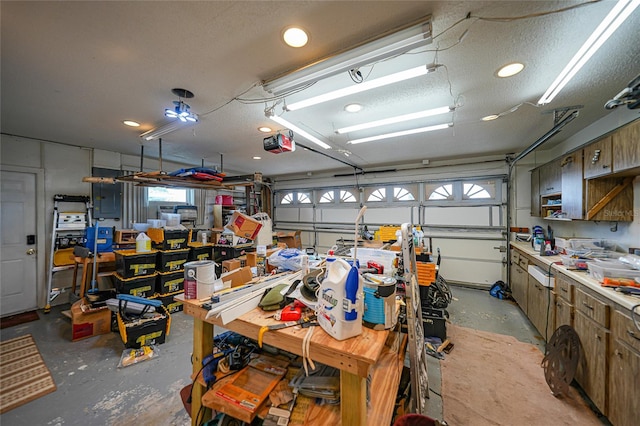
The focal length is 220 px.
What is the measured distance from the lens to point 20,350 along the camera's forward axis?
259 cm

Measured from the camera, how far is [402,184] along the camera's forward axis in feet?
18.4

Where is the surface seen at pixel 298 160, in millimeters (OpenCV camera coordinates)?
(-498, -1215, 5180)

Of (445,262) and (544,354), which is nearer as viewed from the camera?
(544,354)

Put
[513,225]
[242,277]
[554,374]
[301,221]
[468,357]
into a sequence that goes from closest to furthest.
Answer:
[242,277]
[554,374]
[468,357]
[513,225]
[301,221]

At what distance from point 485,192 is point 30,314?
8.42m

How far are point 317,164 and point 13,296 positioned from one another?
5.75m

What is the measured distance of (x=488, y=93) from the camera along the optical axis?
2.21 m

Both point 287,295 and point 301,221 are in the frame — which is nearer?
point 287,295

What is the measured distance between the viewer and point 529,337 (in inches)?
117

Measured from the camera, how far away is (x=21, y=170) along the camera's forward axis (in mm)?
3494

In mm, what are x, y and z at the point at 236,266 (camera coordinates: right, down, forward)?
(-1014, 650, 2717)

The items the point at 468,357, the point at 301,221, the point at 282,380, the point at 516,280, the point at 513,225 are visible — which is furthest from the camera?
the point at 301,221

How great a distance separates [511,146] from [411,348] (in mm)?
4493

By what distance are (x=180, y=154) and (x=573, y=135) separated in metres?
6.81

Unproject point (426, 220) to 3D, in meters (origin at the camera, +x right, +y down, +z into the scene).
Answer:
(2.54, 0.18, 5.33)

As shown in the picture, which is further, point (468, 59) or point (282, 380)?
point (468, 59)

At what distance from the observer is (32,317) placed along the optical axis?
3.38 meters

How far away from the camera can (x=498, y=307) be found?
3895mm

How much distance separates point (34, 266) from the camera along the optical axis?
143 inches

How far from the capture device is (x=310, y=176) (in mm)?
6980

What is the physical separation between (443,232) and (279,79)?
4.86 meters

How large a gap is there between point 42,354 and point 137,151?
3.36 meters
